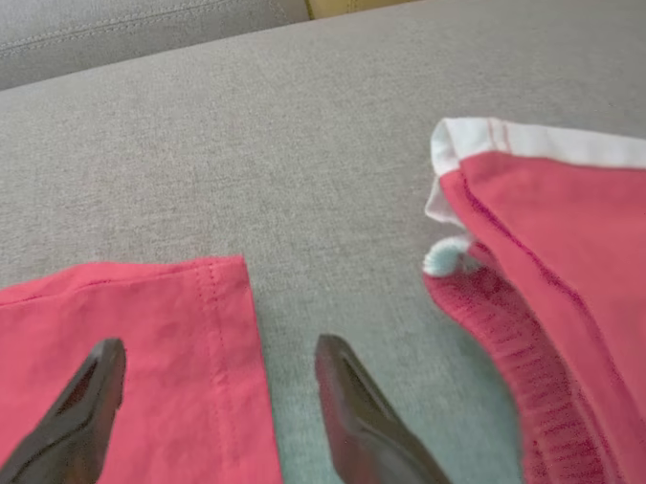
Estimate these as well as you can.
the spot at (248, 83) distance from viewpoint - 10.5 inches.
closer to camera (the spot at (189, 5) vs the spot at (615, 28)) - The spot at (615, 28).
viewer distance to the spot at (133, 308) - 5.7 inches.
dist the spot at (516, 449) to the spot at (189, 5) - 17.1 inches.
